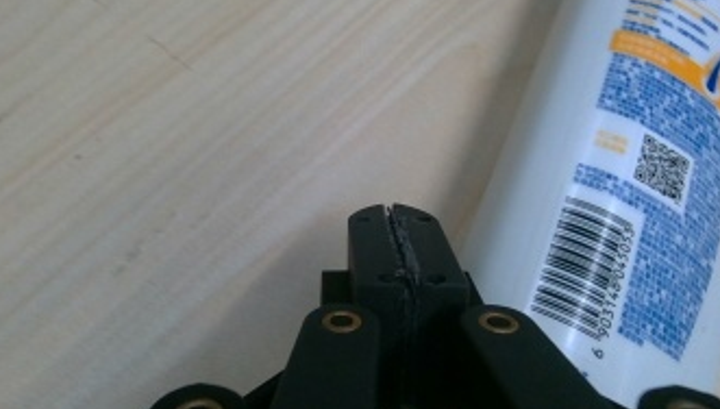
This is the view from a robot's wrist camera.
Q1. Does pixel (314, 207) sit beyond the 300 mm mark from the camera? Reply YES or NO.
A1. NO.

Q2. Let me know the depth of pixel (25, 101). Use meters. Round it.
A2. Roughly 0.13 m.

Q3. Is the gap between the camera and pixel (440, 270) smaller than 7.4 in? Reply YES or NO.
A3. YES.

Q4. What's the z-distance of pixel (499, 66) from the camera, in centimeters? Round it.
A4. Roughly 16 cm.

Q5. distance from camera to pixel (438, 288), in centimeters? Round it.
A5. Roughly 7 cm.

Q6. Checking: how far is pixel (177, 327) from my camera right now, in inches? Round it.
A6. Roughly 5 in.

